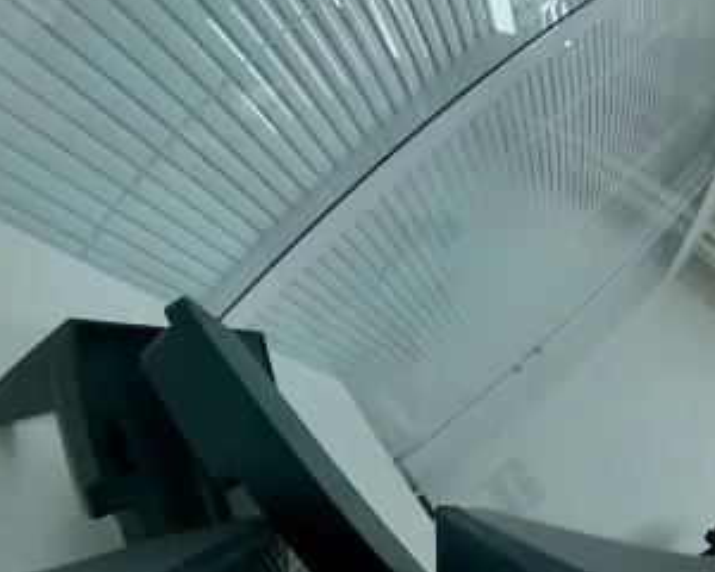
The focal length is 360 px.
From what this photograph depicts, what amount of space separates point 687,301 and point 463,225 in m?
2.29

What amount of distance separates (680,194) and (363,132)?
135.7cm

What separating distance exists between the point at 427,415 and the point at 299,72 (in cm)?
99.7

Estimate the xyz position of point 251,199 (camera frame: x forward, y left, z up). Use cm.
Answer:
(36.3, 10.8, 9.1)

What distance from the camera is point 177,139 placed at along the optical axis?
0.29m

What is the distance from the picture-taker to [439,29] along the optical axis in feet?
1.12

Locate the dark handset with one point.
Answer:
(284, 449)

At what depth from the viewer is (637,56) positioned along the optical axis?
0.51 m

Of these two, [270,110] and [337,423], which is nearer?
[270,110]

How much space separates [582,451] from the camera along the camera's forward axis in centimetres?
169.7

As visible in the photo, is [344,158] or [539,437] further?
[539,437]

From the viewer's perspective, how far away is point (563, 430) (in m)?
1.78

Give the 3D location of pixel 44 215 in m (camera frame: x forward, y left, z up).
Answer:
(0.253, 0.266, 0.069)

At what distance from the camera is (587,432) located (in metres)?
1.73

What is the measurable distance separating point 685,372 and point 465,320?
6.472 ft

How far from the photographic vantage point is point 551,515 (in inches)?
63.13

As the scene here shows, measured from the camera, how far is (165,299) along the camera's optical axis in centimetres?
37.3

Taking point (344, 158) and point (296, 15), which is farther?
point (344, 158)
